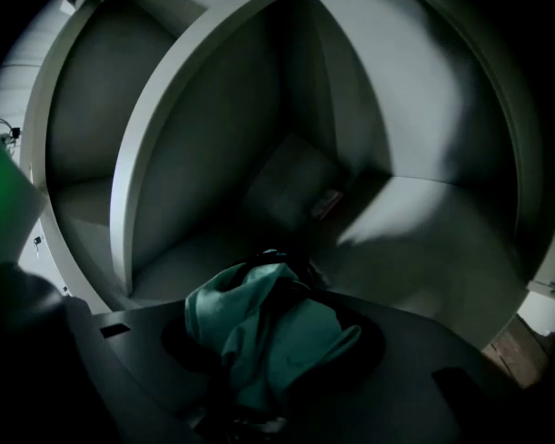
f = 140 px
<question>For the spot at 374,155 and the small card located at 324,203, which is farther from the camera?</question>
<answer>The small card located at 324,203</answer>
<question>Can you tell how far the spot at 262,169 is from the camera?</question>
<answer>Around 36.6cm</answer>
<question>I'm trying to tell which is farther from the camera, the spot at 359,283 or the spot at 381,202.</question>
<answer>The spot at 381,202</answer>
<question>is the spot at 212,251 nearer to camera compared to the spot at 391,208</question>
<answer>No</answer>
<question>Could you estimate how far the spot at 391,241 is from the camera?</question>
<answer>Around 12.1cm</answer>
